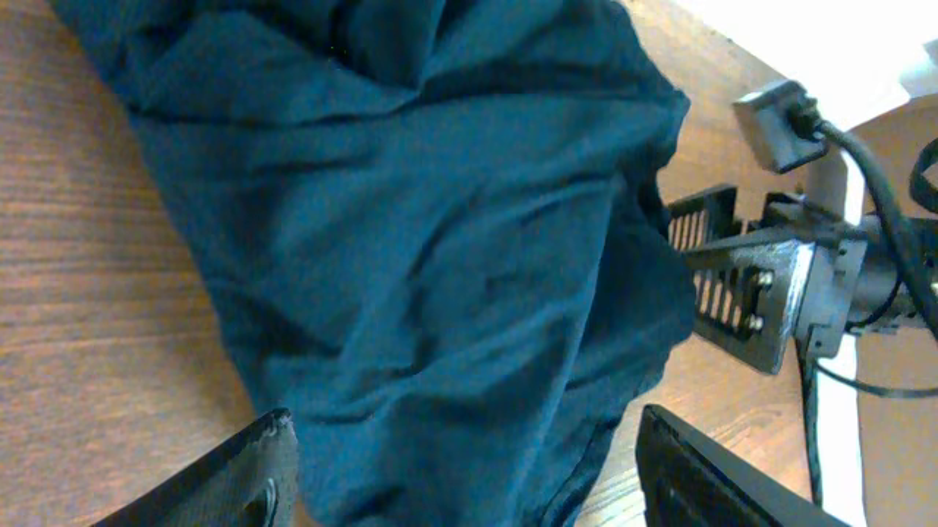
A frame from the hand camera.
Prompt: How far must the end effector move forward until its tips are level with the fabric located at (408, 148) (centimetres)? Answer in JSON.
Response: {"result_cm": 12.2}

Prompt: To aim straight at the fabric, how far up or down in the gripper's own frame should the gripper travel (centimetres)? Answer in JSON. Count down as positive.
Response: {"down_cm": -3.0}

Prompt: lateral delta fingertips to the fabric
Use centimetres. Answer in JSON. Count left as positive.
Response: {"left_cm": 2.5}

